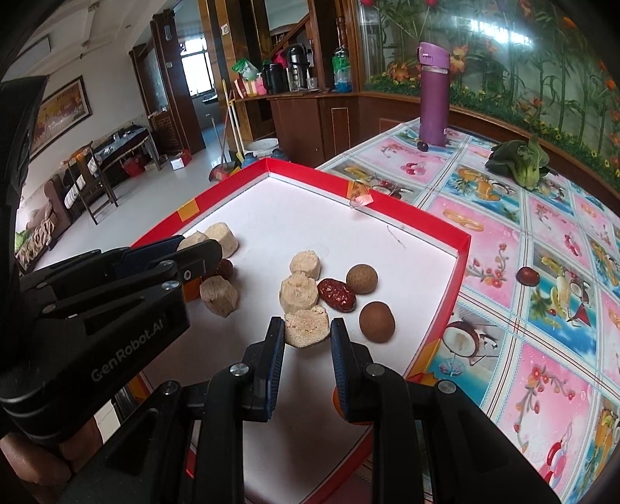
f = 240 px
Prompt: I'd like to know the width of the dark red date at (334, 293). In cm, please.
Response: 1.9 cm.

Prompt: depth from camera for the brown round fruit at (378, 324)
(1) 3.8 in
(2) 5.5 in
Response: (2)

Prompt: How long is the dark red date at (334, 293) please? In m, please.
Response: 0.029 m.

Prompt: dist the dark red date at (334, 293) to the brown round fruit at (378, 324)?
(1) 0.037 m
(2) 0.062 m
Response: (1)

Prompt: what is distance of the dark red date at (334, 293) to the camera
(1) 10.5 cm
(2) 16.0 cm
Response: (2)

